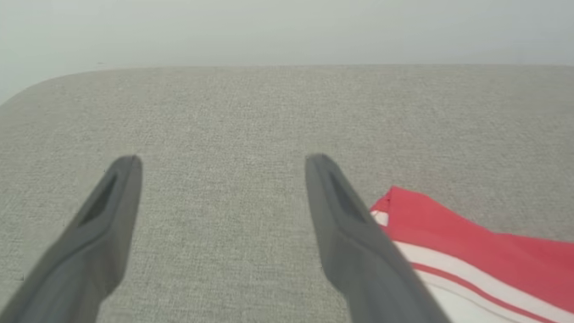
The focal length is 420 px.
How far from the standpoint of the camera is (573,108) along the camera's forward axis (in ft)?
1.19

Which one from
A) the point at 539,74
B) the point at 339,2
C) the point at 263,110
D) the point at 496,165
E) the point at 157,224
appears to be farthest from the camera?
the point at 339,2

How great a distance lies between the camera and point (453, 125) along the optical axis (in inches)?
13.61

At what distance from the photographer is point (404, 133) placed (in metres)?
0.34

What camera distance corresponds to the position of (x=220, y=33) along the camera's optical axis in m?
0.62

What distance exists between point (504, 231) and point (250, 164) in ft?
0.54

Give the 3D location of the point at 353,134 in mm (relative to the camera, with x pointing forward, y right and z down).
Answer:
(338, 52, -23)

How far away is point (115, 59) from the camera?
66.2cm

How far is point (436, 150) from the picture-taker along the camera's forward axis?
0.32 metres

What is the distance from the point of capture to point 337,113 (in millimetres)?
367

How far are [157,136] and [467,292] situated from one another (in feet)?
0.82

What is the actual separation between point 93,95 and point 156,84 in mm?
69

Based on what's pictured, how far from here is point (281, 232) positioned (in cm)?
25.6

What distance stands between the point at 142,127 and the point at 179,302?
186 mm

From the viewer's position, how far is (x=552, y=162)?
30.4 centimetres

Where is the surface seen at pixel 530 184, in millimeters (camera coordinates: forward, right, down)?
(288, 158, 14)

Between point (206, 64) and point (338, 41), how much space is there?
0.21 meters

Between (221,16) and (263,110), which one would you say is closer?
(263,110)

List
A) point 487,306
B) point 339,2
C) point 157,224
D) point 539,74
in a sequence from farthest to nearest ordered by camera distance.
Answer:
point 339,2 → point 539,74 → point 157,224 → point 487,306

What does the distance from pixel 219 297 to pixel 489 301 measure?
0.13m

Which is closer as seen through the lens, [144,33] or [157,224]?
[157,224]

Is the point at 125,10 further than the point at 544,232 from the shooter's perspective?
Yes

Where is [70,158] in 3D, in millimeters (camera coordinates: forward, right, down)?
(323, -177, -3)
